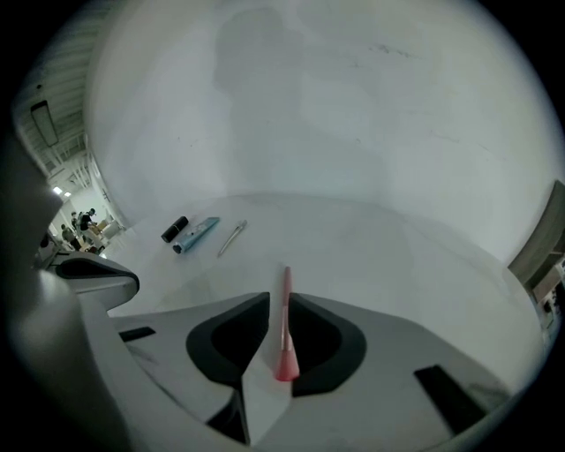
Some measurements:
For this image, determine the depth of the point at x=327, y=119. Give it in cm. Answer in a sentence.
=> The depth of the point at x=327, y=119 is 20.0 centimeters.
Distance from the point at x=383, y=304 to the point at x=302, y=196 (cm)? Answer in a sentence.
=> The segment joining the point at x=302, y=196 and the point at x=383, y=304 has a length of 25.2 centimeters.
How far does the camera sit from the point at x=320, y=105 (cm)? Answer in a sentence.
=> The point at x=320, y=105 sits 18.8 centimeters from the camera.
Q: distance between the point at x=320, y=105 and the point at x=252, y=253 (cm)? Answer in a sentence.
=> In the real scene, the point at x=320, y=105 and the point at x=252, y=253 are separated by 28.4 centimeters, point to point.
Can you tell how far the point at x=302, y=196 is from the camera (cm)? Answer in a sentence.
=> From the viewpoint of this photo, the point at x=302, y=196 is 30.1 centimeters away.
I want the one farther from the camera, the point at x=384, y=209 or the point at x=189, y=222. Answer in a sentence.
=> As for the point at x=384, y=209 and the point at x=189, y=222, the farther away is the point at x=189, y=222.
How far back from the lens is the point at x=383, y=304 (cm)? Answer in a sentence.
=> The scene depth at the point at x=383, y=304 is 10.9 centimeters.
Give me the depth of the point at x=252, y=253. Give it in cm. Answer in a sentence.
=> The distance between the camera and the point at x=252, y=253 comes out to 19.2 centimeters.
